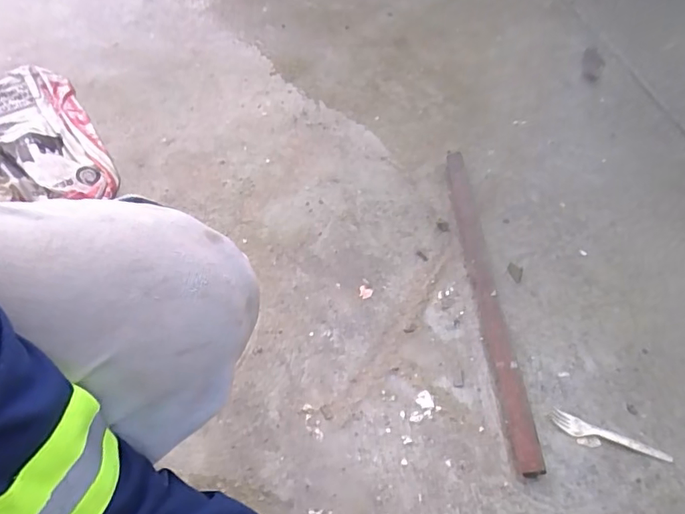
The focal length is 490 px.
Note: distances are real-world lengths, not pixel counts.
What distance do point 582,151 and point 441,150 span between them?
0.277m

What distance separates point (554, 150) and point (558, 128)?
2.47 inches

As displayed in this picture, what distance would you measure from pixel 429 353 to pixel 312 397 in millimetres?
174

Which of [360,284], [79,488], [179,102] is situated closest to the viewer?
[79,488]

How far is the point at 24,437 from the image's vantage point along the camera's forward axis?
0.648 ft

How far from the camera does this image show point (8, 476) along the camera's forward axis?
196 millimetres

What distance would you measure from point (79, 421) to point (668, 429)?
0.687m

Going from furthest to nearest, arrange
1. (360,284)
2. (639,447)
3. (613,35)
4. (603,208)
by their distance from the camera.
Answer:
(613,35), (603,208), (360,284), (639,447)

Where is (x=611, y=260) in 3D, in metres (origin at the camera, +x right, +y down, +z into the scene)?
(0.436, 0.005, 0.802)

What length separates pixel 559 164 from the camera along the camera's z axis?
94.8 centimetres

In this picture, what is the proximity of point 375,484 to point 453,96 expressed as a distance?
80.3cm

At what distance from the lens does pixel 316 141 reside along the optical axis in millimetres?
960

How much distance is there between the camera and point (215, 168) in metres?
0.880

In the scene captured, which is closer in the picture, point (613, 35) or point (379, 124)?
point (379, 124)

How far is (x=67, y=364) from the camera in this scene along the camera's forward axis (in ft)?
0.779

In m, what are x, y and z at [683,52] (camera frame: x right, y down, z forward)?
(0.844, -0.505, 1.221)

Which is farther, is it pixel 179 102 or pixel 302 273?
pixel 179 102

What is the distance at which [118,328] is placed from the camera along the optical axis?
0.233 m

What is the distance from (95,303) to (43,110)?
2.911ft

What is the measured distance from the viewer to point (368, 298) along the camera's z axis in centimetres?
74.6

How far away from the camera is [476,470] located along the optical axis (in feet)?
1.945

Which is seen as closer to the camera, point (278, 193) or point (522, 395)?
point (522, 395)

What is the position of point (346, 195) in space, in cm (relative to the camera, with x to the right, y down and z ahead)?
(0.8, -11.0, 89.1)
